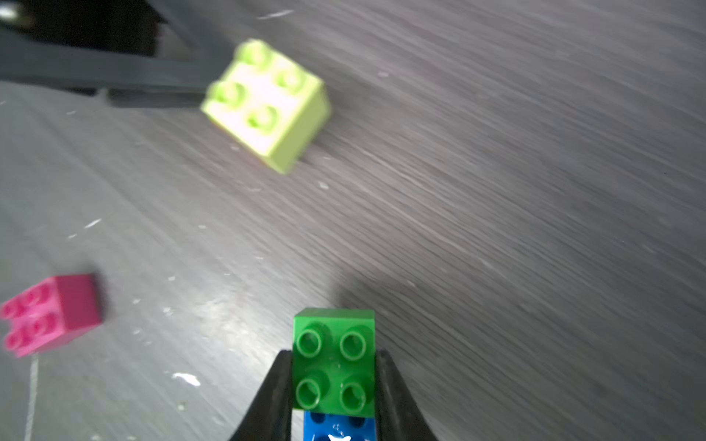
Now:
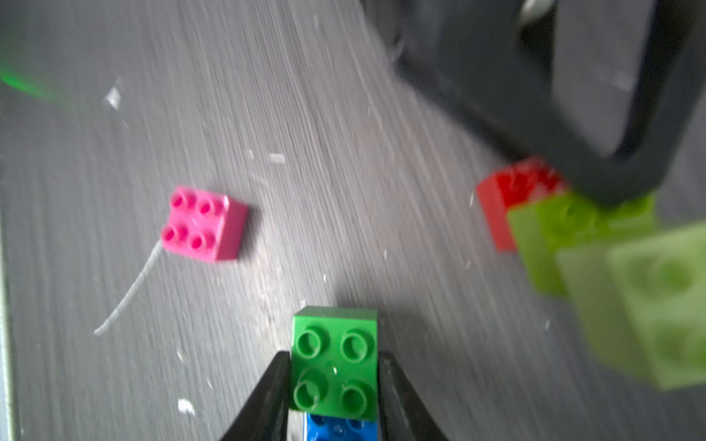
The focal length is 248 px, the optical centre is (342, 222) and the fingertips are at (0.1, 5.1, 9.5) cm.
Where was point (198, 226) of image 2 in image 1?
[37, 315]
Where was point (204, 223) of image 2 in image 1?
[42, 309]
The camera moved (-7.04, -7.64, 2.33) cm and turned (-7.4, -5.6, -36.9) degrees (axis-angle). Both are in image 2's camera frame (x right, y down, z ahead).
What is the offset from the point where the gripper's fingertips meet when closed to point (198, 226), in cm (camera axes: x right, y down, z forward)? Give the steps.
Match in image 1: (37, 315)
Lens distortion: small
Corrected for the turn = (37, 315) rotated by (7.4, 5.6, 36.9) degrees = (102, 102)
Parallax in y = 102 - 226 = -124 px
Pixels from centre = 102 - 222 = -120 px
Depth = (focal length · move down - pixels from centre · move ahead) / parallax = (248 · (-7.64) - (-120) · 2.33) / (-124) = (-1894.72 - (-279.6)) / (-124) = -1615.12 / (-124) = 13.0 cm
Right of the camera = (x - centre x) · depth / focal length = (198 - 342) · 13.0 / 248 = -7.5 cm
Down from the camera = (y - centre y) · depth / focal length = (226 - 222) · 13.0 / 248 = 0.2 cm
Offset = (right, down, depth) - fingertips = (-7.5, 0.2, 13.0) - (0.1, 5.1, 9.5) = (-7.6, -4.9, 3.5) cm
Between the fingers? no
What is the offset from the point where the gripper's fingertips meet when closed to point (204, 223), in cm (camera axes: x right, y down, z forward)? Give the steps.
Match in image 1: (42, 309)
Lens distortion: small
Corrected for the turn = (42, 309) rotated by (7.4, 5.6, 36.9) degrees = (108, 100)
Parallax in y = 100 - 223 = -123 px
Pixels from centre = 100 - 222 = -122 px
Depth = (focal length · move down - pixels from centre · move ahead) / parallax = (248 · (-7.64) - (-122) · 2.33) / (-123) = (-1894.72 - (-284.26)) / (-123) = -1610.46 / (-123) = 13.1 cm
Right of the camera = (x - centre x) · depth / focal length = (204 - 342) · 13.1 / 248 = -7.3 cm
Down from the camera = (y - centre y) · depth / focal length = (223 - 222) · 13.1 / 248 = 0.1 cm
Offset = (right, down, depth) - fingertips = (-7.3, 0.1, 13.1) - (0.1, 5.1, 9.5) = (-7.4, -5.0, 3.6) cm
Between the fingers? no
